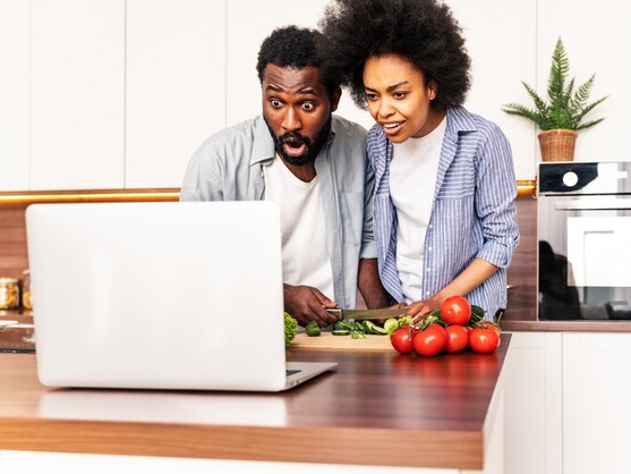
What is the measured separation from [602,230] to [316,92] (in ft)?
4.30

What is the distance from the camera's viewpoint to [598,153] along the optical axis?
9.52 ft

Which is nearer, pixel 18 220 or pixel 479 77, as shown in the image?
pixel 479 77

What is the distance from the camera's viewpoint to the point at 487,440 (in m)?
0.77

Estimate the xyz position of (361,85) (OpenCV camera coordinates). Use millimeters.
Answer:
(111, -362, 1952)

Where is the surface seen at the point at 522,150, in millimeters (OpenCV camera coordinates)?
(756, -316, 2972)

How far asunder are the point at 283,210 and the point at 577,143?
4.36 ft

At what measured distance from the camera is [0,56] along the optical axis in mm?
3413

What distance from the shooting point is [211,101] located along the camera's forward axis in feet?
10.6

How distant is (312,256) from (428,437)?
1.41m

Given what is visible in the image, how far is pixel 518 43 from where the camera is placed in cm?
297

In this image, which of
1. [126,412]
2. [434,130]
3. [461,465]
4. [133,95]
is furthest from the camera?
[133,95]

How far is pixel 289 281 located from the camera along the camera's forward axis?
211cm

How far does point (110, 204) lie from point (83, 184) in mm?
2467

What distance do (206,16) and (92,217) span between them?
244 centimetres

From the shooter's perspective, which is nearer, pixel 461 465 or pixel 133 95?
pixel 461 465

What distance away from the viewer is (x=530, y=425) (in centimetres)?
267

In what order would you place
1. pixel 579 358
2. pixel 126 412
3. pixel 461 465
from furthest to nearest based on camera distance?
pixel 579 358 → pixel 126 412 → pixel 461 465

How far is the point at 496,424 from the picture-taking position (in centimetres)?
114

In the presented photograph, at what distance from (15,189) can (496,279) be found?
227cm

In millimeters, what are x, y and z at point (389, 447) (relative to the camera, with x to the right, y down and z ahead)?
(66, 189, 733)

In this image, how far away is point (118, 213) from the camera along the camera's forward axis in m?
0.95

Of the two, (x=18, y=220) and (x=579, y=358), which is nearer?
(x=579, y=358)
